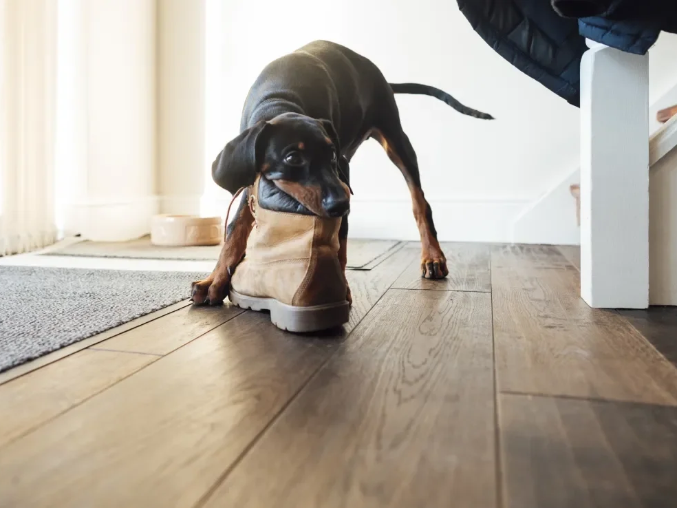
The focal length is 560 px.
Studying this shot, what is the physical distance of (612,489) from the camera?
1.42 ft

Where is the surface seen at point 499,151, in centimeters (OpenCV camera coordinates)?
(77, -49, 265)

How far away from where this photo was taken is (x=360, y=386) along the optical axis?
67 centimetres

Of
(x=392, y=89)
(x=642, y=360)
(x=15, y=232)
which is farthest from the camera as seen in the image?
(x=15, y=232)

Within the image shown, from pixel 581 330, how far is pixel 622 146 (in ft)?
1.33

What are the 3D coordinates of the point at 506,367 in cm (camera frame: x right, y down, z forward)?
(22, 15, 74)

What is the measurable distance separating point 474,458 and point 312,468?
14 cm

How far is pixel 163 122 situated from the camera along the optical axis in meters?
3.13

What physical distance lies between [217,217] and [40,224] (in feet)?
2.38

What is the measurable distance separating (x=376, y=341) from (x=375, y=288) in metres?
0.50

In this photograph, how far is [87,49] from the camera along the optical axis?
2.57 metres

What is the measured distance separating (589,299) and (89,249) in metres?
1.88

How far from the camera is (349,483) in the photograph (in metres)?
0.44

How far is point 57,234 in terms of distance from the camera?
2.43 metres

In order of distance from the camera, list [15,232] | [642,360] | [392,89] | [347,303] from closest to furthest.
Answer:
[642,360], [347,303], [392,89], [15,232]

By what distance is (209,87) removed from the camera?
9.95 ft

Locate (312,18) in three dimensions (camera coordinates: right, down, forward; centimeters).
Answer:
(-13, -122, 287)

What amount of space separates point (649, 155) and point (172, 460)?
105 cm

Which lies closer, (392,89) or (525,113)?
(392,89)

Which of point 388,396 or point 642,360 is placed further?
point 642,360

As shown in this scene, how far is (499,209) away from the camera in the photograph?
266cm

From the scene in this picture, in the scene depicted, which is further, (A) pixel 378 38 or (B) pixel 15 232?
(A) pixel 378 38

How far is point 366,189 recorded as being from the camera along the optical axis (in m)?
2.86
